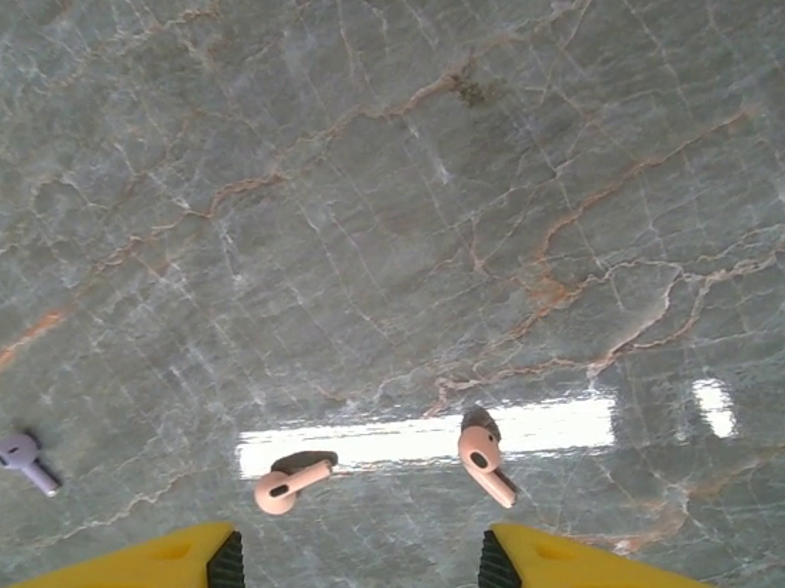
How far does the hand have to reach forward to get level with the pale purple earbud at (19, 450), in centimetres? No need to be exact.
12 cm

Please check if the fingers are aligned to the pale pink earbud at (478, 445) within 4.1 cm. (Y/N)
N

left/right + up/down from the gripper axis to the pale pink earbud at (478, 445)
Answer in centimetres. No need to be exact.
Right: 4 cm; down: 4 cm

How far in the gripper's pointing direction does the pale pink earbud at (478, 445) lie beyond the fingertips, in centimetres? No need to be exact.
8 cm

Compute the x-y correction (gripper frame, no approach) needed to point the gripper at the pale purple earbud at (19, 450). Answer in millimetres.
Left: 147 mm; down: 75 mm

